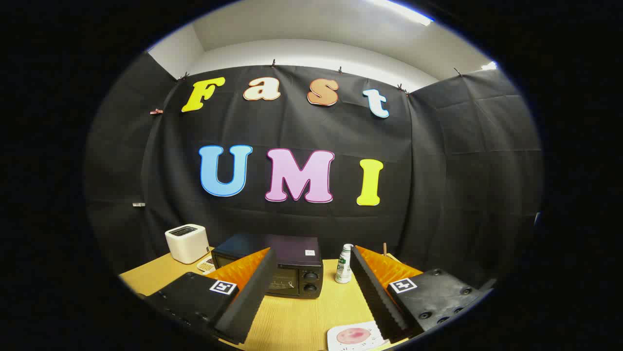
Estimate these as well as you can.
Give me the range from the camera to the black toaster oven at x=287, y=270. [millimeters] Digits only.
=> 361
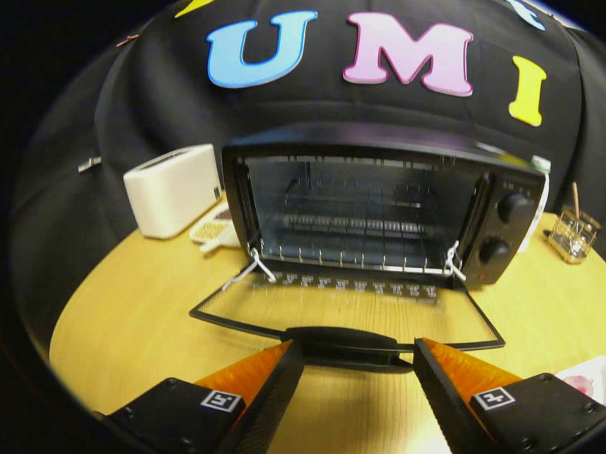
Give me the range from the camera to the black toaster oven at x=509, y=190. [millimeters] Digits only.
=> 166
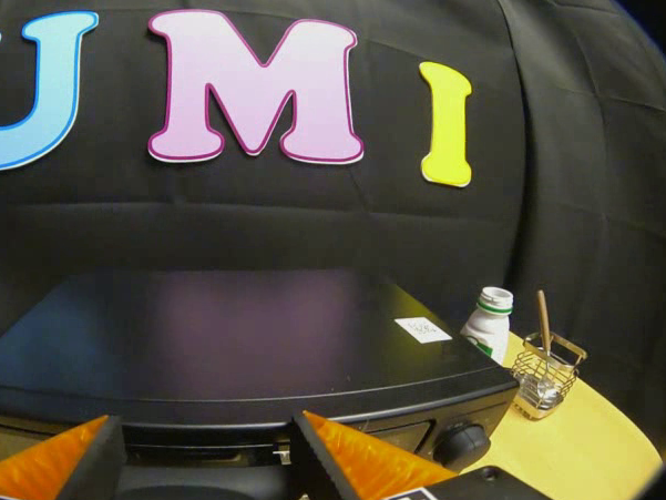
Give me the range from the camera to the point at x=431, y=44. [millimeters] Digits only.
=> 677
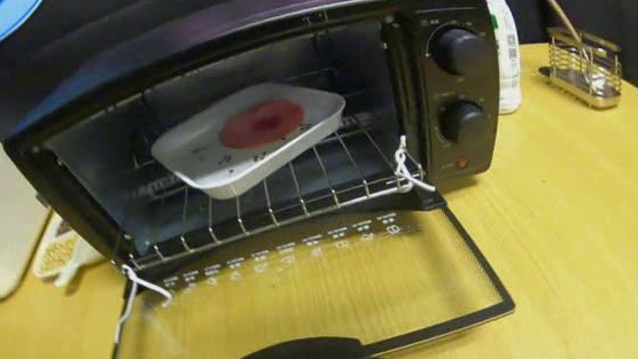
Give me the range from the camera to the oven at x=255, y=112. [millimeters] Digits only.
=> 348
